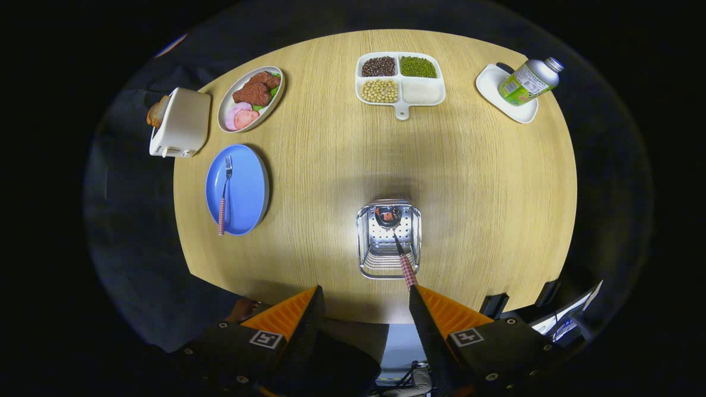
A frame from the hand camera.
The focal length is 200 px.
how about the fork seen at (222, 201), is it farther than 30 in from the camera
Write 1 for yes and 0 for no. 0
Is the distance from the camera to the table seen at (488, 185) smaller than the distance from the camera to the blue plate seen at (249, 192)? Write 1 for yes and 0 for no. 1
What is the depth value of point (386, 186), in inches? approx. 12.1 in
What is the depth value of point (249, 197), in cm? approx. 37.3 cm
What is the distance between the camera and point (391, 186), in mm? approx. 305 mm
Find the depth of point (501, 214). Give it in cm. approx. 25.9 cm
